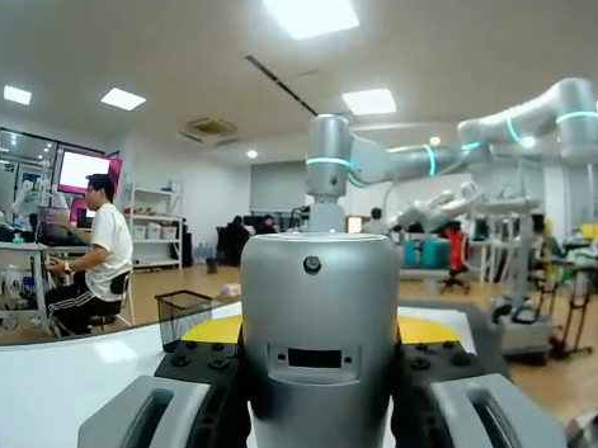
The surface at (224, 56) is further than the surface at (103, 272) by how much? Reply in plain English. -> It's 1.02 m deeper.
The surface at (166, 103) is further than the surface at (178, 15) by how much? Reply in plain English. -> It's 1.69 m deeper.
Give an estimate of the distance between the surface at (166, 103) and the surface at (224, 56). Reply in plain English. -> Somewhere around 1.53 m.
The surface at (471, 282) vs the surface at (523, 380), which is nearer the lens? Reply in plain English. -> The surface at (523, 380) is in front.
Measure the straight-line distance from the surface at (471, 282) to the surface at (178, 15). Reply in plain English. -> Straight line: 5.32 m.
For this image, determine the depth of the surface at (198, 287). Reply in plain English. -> Around 3.72 m.
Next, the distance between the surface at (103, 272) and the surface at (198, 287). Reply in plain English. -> That's roughly 2.56 m.
